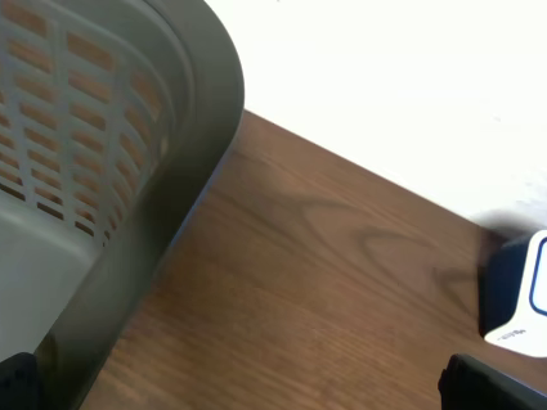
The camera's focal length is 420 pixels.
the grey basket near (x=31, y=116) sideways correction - Left by 12.7 cm
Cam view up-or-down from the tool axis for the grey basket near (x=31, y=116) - Up
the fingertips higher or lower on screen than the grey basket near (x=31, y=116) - Lower
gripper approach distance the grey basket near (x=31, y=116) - 19.3 cm
